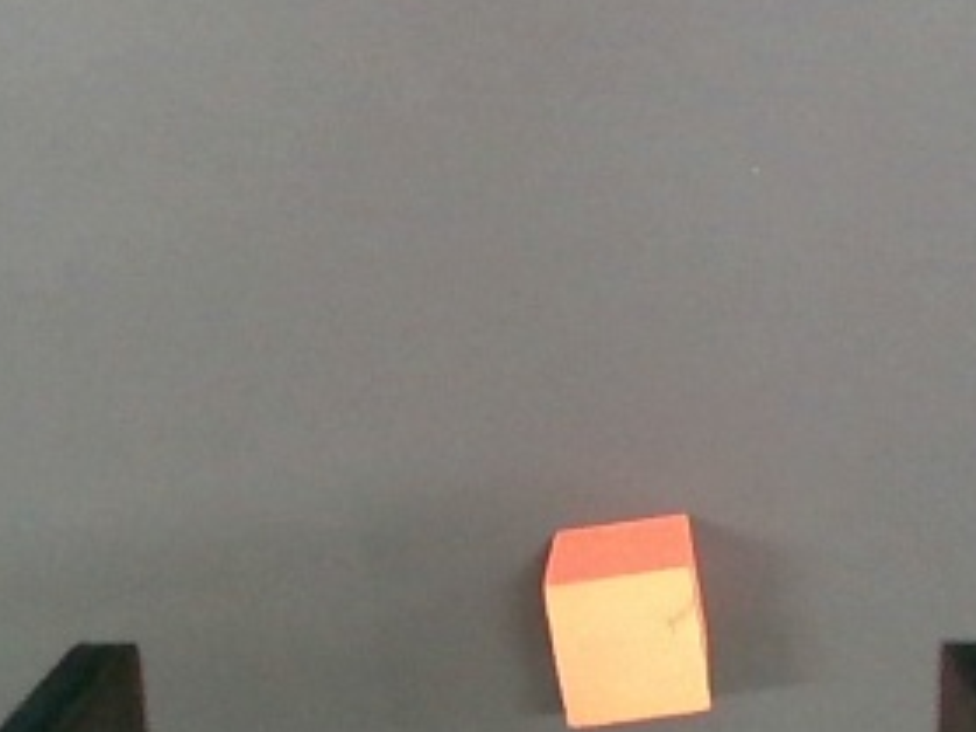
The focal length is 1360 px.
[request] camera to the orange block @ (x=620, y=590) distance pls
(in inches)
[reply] ~21.9 inches
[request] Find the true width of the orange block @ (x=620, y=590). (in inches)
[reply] ~2.5 inches
